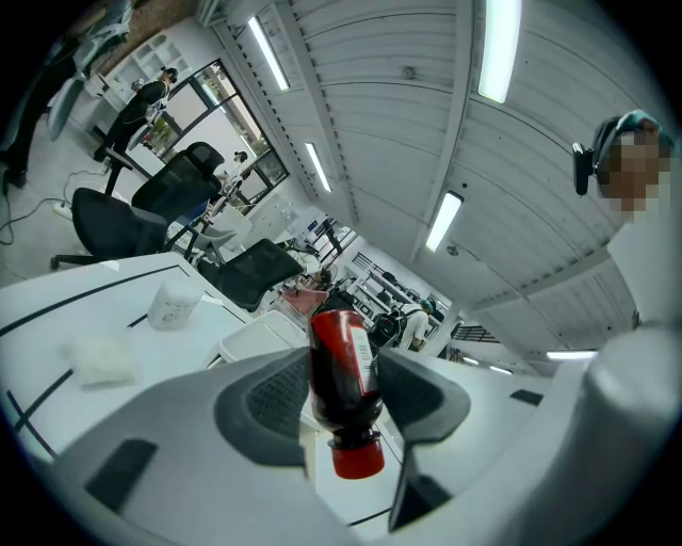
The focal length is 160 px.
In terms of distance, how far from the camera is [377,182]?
2.604 metres

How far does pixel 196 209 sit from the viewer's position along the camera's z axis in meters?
1.223

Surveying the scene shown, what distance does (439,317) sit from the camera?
2.922m

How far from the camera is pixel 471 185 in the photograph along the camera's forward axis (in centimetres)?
139.1

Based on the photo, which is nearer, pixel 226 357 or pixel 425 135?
pixel 226 357

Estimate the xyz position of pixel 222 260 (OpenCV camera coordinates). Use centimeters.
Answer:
(-77.4, -6.7, 89.6)

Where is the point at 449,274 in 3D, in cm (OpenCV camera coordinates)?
(227.7, 7.5, 305.8)

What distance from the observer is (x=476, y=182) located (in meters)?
1.318

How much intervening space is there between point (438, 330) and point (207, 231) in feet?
13.061

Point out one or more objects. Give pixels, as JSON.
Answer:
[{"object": "small bottle", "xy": [342, 367]}, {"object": "small pale container", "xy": [174, 303]}]

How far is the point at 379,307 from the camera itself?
10.718 feet

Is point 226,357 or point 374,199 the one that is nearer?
point 226,357

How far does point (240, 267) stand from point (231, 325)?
2.487 feet

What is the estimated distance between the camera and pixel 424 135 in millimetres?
1346

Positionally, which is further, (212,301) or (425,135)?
(425,135)

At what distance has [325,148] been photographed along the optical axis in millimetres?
2432

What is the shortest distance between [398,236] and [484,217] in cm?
202.6

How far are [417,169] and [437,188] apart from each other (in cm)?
46.5
